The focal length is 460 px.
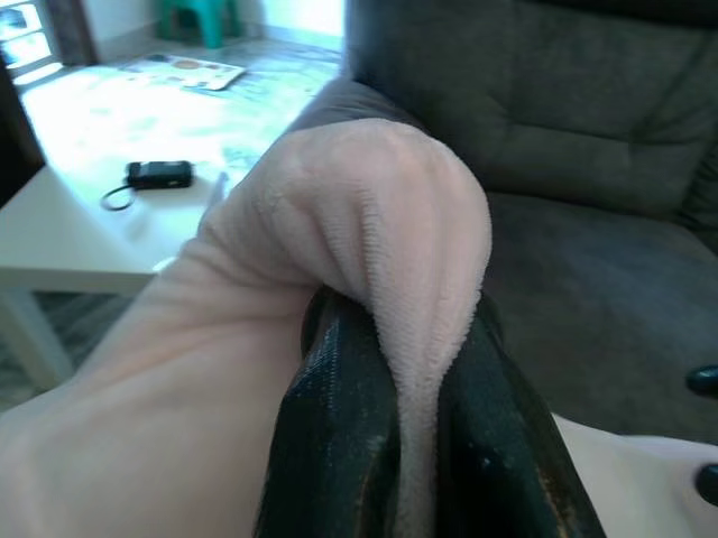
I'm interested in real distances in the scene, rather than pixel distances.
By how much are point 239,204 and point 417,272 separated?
54 millimetres

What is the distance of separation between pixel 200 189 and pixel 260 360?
843mm

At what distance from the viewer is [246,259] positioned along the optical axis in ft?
0.353

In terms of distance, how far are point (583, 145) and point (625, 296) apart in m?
0.339

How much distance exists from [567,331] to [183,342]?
0.507 metres

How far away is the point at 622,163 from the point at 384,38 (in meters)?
0.480

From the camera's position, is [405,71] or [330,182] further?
[405,71]

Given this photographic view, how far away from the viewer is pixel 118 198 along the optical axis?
32.33 inches

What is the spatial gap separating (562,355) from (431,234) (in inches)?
19.85

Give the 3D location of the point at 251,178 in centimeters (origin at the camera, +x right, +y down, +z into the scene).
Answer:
(-2.3, -1.8, 9.5)

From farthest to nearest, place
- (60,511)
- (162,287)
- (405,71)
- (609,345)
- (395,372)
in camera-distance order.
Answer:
(405,71), (609,345), (162,287), (60,511), (395,372)

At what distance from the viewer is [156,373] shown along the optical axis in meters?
0.111

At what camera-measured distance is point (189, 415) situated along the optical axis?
0.108 metres

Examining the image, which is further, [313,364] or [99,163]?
[99,163]

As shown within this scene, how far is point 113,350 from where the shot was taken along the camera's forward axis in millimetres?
114

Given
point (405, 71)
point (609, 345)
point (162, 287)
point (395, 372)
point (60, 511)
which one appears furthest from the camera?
point (405, 71)

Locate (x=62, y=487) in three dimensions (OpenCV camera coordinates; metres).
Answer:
(-0.066, 0.050, 0.100)

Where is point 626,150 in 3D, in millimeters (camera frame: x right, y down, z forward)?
(480, -203, 812)

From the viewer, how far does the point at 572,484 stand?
5.5cm

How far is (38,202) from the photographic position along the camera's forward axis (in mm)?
799

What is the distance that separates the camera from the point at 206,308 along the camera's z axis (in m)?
0.116

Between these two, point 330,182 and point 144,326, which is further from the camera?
point 144,326

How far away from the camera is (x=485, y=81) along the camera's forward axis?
2.540 feet
